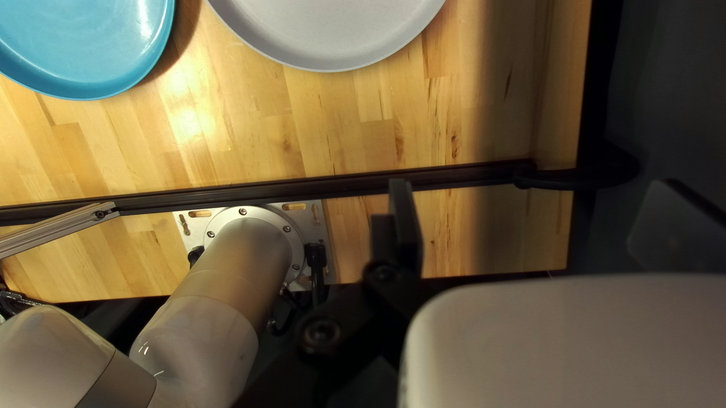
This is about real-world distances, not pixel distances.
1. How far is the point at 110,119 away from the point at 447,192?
389 millimeters.
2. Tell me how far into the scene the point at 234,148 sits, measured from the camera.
454 millimeters.
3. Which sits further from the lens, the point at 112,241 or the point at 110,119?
The point at 112,241.
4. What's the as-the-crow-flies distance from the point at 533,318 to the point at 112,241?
579 millimeters.
